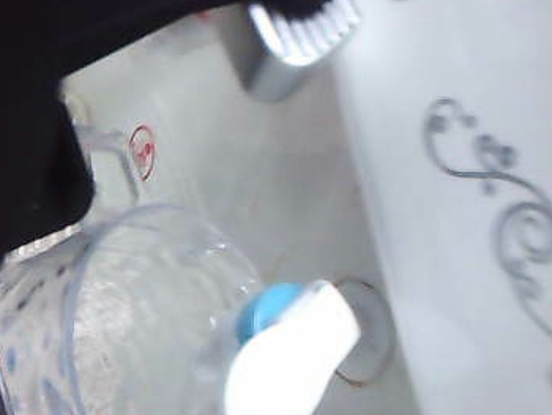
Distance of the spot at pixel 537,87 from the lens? 12.8cm
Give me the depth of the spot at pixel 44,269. 17.0cm
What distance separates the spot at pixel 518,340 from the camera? 13.0cm
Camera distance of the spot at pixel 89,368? 16.6cm
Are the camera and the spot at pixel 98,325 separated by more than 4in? yep
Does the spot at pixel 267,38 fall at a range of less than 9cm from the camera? nope
